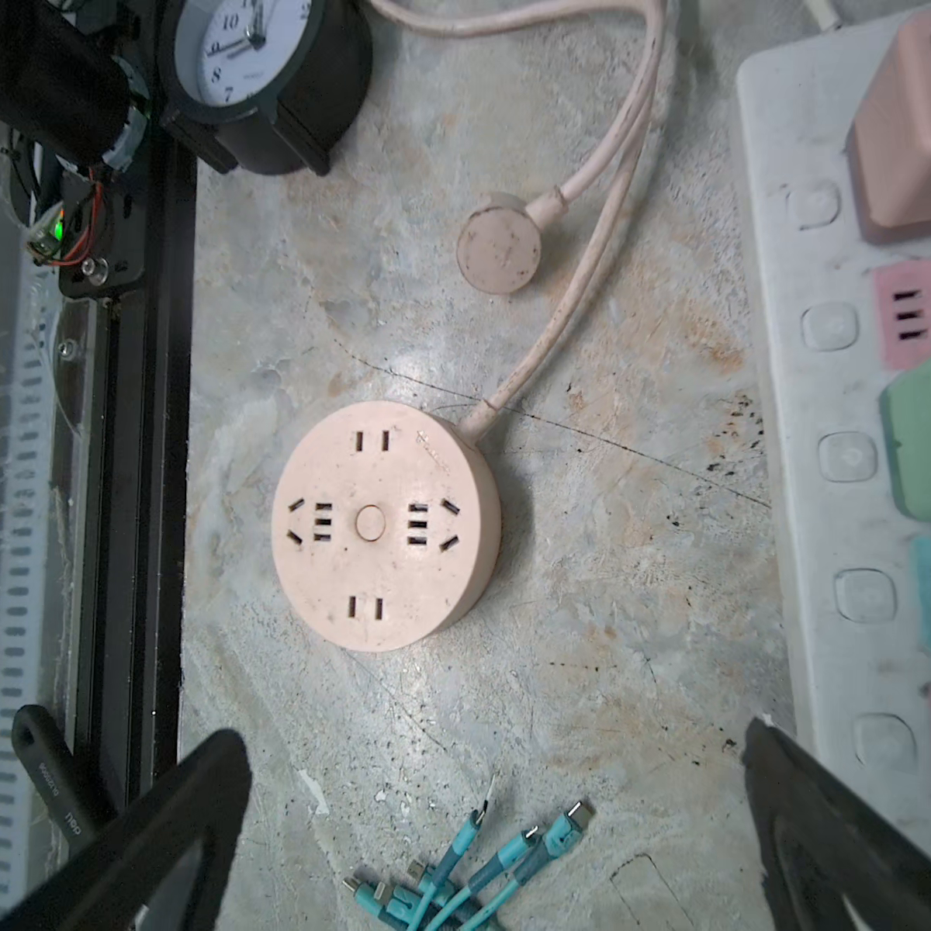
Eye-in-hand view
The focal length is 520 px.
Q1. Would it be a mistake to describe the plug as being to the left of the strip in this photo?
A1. no

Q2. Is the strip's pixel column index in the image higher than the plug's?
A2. yes

